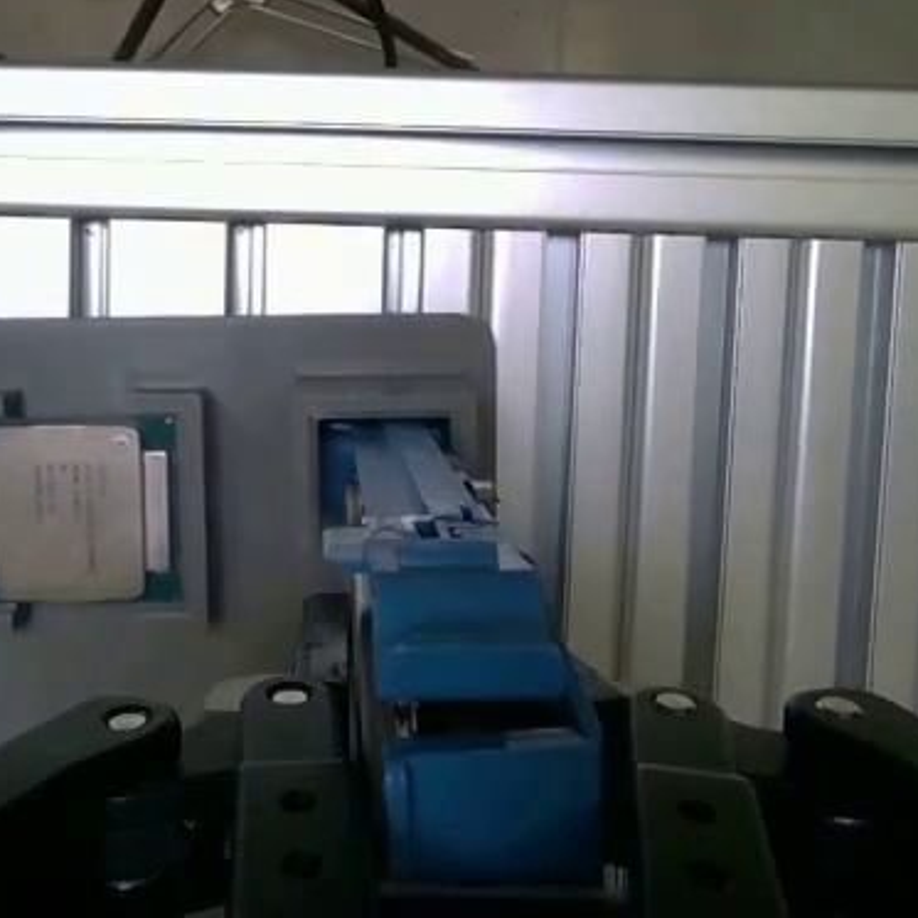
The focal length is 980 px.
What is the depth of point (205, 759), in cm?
10.8
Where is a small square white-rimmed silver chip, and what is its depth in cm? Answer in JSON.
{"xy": [65, 500], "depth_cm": 22.7}
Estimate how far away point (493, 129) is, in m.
0.244
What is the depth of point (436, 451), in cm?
19.5
